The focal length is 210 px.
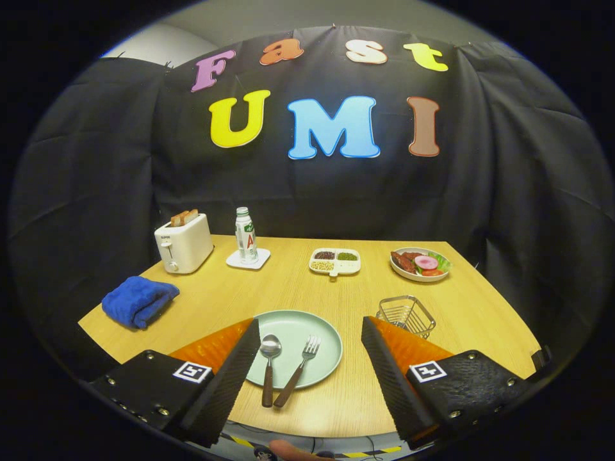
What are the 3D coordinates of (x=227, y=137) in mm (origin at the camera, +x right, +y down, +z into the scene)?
(-348, -468, 791)

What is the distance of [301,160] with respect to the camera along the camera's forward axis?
775mm

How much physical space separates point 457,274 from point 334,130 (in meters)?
0.716

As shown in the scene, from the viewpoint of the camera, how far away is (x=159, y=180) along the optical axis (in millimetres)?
918

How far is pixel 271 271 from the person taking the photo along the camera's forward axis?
611 millimetres

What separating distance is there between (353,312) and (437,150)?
2.468 ft

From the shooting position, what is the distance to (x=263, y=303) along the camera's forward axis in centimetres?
45.9

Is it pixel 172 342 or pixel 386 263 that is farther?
pixel 386 263

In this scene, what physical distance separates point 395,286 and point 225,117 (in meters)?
0.994

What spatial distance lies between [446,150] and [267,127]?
73.9cm

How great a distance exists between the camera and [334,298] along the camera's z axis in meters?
0.474

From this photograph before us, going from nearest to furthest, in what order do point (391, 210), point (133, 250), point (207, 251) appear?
1. point (207, 251)
2. point (391, 210)
3. point (133, 250)

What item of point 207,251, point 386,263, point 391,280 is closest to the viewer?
point 391,280

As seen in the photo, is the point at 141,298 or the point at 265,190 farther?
the point at 265,190

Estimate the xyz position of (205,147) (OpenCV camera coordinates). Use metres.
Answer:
(-0.471, -0.445, 0.820)

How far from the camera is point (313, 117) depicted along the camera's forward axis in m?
0.710

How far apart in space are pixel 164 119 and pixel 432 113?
1.326 metres

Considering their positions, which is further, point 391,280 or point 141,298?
point 391,280

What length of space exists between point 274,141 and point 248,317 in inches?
28.35

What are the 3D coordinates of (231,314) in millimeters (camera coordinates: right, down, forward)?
(-173, 215, 419)

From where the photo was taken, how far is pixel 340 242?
2.684 ft

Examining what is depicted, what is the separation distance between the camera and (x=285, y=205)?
2.762 feet

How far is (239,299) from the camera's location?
1.559 feet
